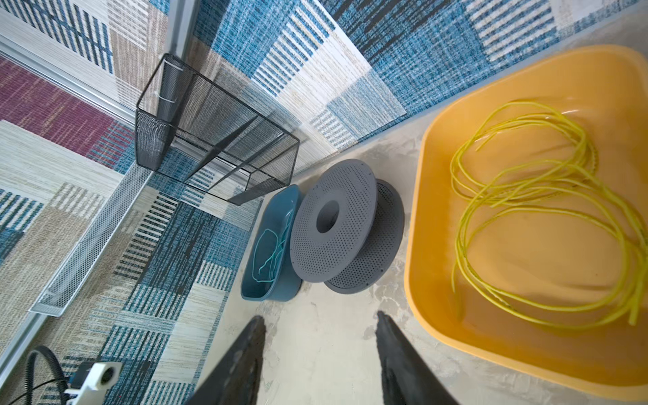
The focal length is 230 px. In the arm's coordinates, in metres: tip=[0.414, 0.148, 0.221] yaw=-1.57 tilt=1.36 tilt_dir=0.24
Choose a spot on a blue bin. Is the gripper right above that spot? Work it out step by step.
Blue bin: at (280, 290)
Spot straight below the gripper: (499, 385)
Gap right in the picture ≈ -0.279 m
Gap up in the picture ≈ 0.159 m
Picture right, in the arm's axes = (cos(yaw), sin(yaw)) = (cos(-1.57), sin(-1.57)) = (0.001, -1.000)
Picture up, in the arm's axes = (-sin(yaw), cos(yaw)) = (1.000, 0.001)
Move = gap right × picture right + gap up × picture up = -0.279 × (0.001, -1.000) + 0.159 × (1.000, 0.001) = (0.159, 0.279) m
Goal = tip + move = (0.414, 0.148) + (0.159, 0.279) = (0.573, 0.427) m
Length of the move = √(0.159² + 0.279²) = 0.321 m
Lined up (within 0.02 m)? 0.321 ≥ 0.02, so no
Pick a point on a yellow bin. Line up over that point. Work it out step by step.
Yellow bin: at (550, 258)
Spot straight below the gripper: (499, 385)
Gap right in the picture ≈ 0.083 m
Gap up in the picture ≈ 0.074 m
Picture right, in the arm's axes = (cos(yaw), sin(yaw)) = (cos(-1.57), sin(-1.57)) = (0.001, -1.000)
Picture up, in the arm's axes = (-sin(yaw), cos(yaw)) = (1.000, 0.001)
Move = gap right × picture right + gap up × picture up = 0.083 × (0.001, -1.000) + 0.074 × (1.000, 0.001) = (0.074, -0.083) m
Goal = tip + move = (0.414, 0.148) + (0.074, -0.083) = (0.488, 0.065) m
Length of the move = √(0.074² + (-0.083)²) = 0.111 m
Lined up already (within 0.02 m)? 0.111 ≥ 0.02, so no
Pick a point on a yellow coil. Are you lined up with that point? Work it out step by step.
Yellow coil: at (568, 176)
Spot straight below the gripper: (499, 385)
Gap right in the picture ≈ 0.133 m
Gap up in the picture ≈ 0.132 m
Picture right, in the arm's axes = (cos(yaw), sin(yaw)) = (cos(-1.57), sin(-1.57)) = (0.001, -1.000)
Picture up, in the arm's axes = (-sin(yaw), cos(yaw)) = (1.000, 0.001)
Move = gap right × picture right + gap up × picture up = 0.133 × (0.001, -1.000) + 0.132 × (1.000, 0.001) = (0.132, -0.133) m
Goal = tip + move = (0.414, 0.148) + (0.132, -0.133) = (0.546, 0.015) m
Length of the move = √(0.132² + (-0.133)²) = 0.187 m
Lined up (within 0.02 m)? 0.187 ≥ 0.02, so no
